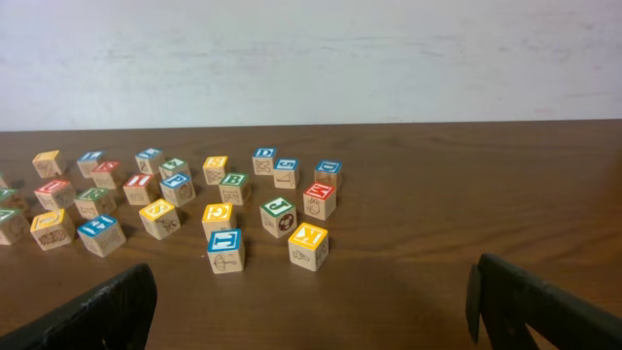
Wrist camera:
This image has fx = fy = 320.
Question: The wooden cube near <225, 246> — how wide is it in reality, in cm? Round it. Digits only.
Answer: 3

